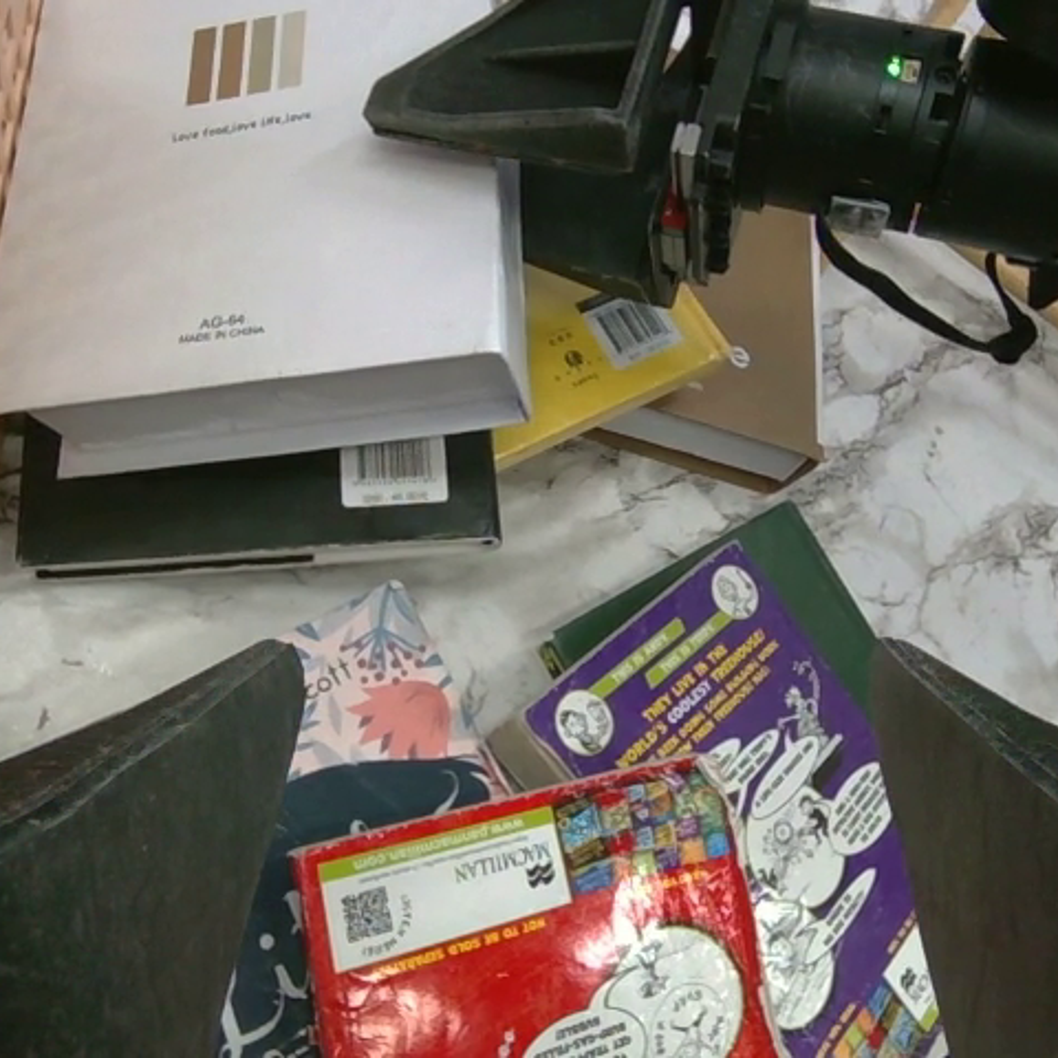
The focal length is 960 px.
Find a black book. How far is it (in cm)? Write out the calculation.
Location: (375, 501)
Edge pixels: (20, 498), (498, 512)
Size in the image = sqrt((498 - 20)^2 + (512 - 498)^2) = 478 px
Real size: about 15.2 cm
Distance = focal length * real size / size in the image = 960 * 15.2 / 478 = 30.5 cm
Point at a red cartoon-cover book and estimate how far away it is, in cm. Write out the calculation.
Location: (532, 924)
Edge pixels: (316, 990), (750, 903)
Size in the image = sqrt((750 - 316)^2 + (990 - 903)^2) = 443 px
Real size: about 12.7 cm
Distance = focal length * real size / size in the image = 960 * 12.7 / 443 = 27.5 cm
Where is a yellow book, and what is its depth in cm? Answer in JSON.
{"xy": [616, 351], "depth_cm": 37.6}
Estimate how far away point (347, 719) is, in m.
0.287
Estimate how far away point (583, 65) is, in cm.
25.4
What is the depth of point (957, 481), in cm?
53.9
